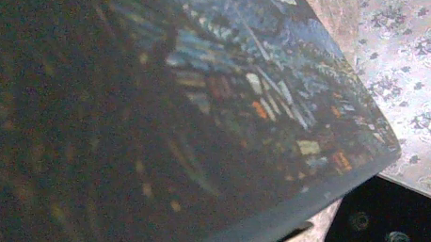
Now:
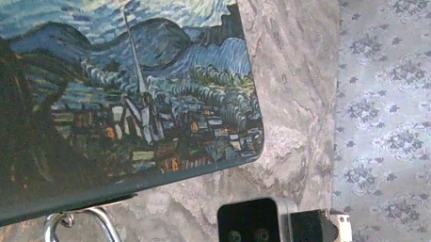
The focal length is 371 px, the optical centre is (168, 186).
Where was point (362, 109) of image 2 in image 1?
[384, 87]
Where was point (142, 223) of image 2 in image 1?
hidden
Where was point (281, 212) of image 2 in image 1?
moved
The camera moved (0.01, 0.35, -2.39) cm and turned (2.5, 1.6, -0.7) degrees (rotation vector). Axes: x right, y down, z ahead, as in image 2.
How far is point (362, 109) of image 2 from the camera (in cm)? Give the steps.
In image 1: (384, 87)
Lens distortion: small
With the camera's turn undone = (384, 87) rotated by (-2.5, -1.6, 0.7) degrees = (369, 108)
Parallax in x = 369 - 362 = 7 px, too small to triangulate
Estimated depth ≈ 64.8 cm
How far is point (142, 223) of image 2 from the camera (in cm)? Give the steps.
In image 1: hidden, so can't triangulate
Estimated depth ≈ 23.8 cm
